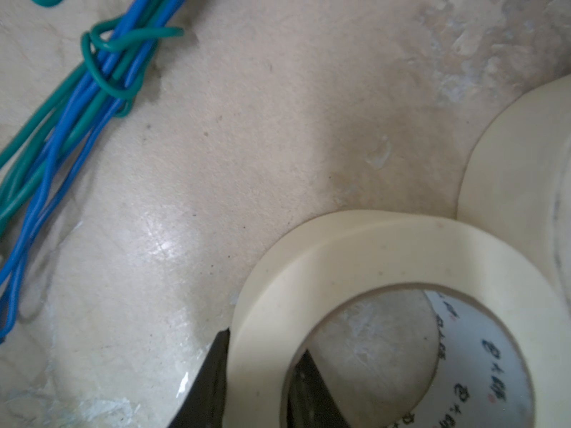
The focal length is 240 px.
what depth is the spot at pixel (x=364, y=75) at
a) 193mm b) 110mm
b)
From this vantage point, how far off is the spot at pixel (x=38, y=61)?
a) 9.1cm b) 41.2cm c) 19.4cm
a)
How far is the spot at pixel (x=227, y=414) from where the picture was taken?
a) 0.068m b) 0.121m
a)
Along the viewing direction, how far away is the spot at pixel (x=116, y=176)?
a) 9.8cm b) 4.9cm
a)
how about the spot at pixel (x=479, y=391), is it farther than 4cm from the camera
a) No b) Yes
b)
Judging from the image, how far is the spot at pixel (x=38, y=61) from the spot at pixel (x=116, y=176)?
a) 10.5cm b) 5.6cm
b)
